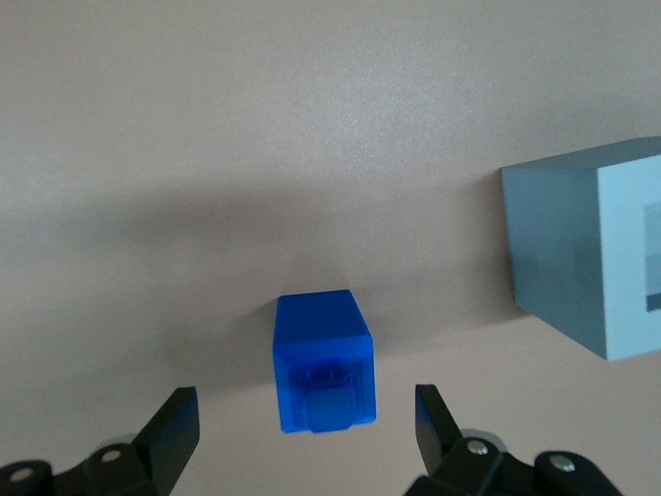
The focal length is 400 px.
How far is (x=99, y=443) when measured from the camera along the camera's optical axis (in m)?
0.25

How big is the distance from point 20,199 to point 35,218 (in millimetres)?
12

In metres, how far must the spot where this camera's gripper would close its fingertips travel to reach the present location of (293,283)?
0.09

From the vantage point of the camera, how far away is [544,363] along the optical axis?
0.27 meters

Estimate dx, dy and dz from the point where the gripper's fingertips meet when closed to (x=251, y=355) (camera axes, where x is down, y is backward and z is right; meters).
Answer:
(0.013, -0.092, -0.042)

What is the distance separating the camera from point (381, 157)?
0.23 m

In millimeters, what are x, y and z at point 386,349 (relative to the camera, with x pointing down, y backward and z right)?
(65, -255, 33)

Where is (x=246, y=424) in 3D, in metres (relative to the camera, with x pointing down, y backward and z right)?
(0.114, -0.256, -0.057)

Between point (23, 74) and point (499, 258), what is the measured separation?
0.935 ft

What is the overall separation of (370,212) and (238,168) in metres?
0.08

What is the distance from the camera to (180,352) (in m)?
0.24

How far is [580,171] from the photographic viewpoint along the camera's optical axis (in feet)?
0.57

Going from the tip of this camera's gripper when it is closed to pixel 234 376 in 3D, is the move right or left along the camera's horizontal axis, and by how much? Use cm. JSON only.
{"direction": "left", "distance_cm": 5.3}

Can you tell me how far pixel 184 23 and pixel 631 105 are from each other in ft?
0.86

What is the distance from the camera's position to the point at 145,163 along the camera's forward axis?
218 mm

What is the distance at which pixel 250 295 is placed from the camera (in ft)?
0.79

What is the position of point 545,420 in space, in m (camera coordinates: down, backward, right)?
(0.121, -0.278, 0.149)

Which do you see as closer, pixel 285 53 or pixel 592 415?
pixel 285 53

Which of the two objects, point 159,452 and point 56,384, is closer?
point 159,452

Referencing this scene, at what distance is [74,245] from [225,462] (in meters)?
0.17

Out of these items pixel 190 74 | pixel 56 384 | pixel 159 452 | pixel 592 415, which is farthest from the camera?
pixel 592 415

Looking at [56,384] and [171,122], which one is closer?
[171,122]

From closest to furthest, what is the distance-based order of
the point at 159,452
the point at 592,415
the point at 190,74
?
the point at 159,452, the point at 190,74, the point at 592,415

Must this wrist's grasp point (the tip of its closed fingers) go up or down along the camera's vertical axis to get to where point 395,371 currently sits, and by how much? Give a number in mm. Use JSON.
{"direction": "down", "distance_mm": 27}

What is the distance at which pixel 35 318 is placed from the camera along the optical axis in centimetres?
22.9

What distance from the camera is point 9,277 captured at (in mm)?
223
